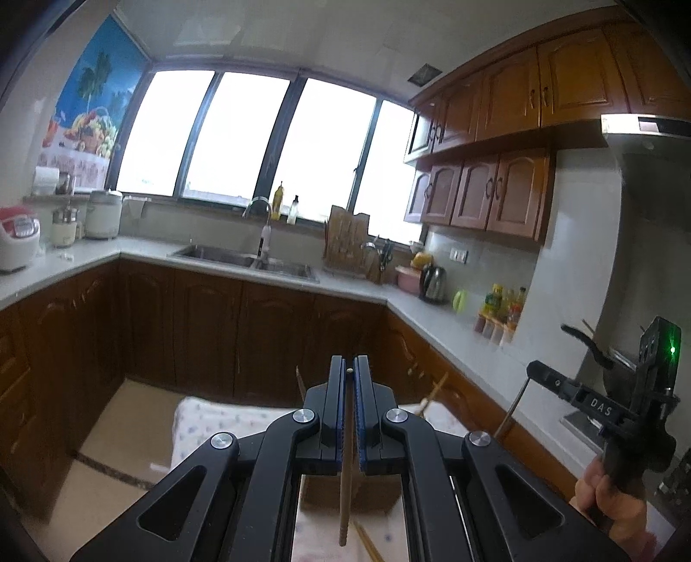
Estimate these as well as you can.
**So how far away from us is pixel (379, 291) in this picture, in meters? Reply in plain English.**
1.45 m from the camera.

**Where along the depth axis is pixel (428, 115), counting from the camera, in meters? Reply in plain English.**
Roughly 1.62 m from the viewpoint.

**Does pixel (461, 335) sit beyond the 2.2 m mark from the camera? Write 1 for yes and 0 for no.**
0

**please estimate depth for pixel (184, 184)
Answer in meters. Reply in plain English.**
1.50 m.

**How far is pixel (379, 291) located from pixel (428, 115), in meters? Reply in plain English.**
That's roughly 1.31 m.

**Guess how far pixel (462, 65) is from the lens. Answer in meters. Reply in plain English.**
It's 1.11 m away.

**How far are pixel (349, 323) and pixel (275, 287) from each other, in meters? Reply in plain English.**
I'd say 0.37 m.

